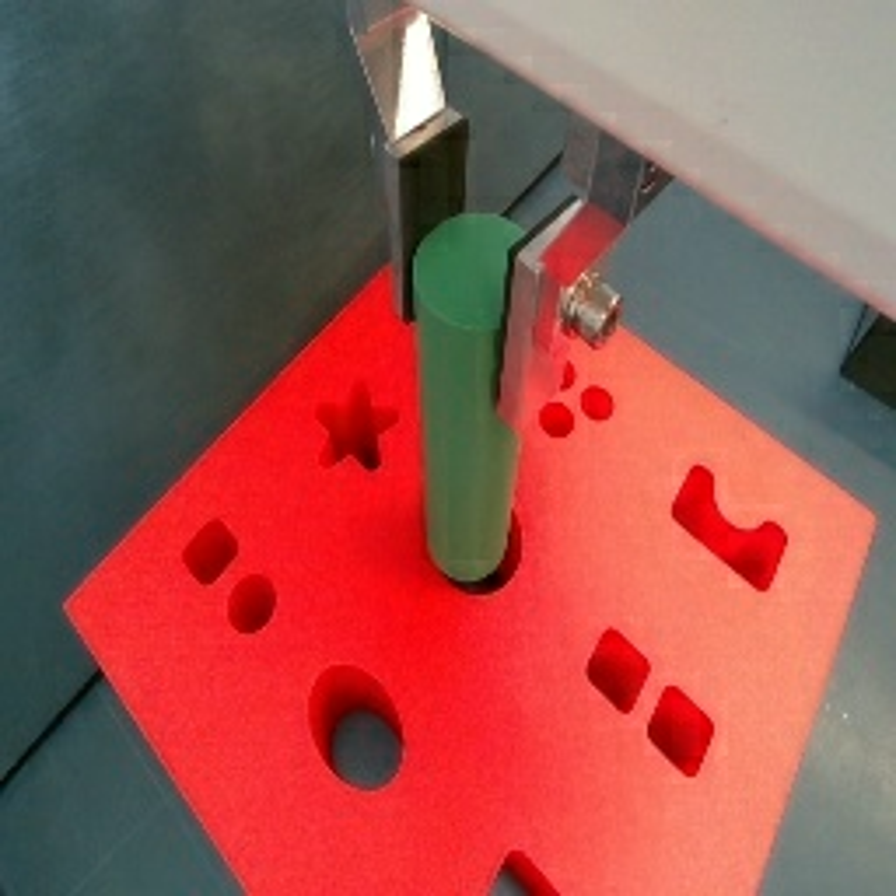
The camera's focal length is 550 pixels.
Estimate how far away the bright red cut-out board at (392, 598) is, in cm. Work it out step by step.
Actual size ≈ 25.1 cm
Edges: (148, 518), (807, 734)
Size in the image = √((807 − 148)² + (734 − 518)²) = 693 px
Depth = focal length × actual size ÷ size in the image = 550 × 25.1 ÷ 693 = 19.9 cm
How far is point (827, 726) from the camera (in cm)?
23.5
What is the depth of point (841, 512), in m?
0.22
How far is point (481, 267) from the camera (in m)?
0.13
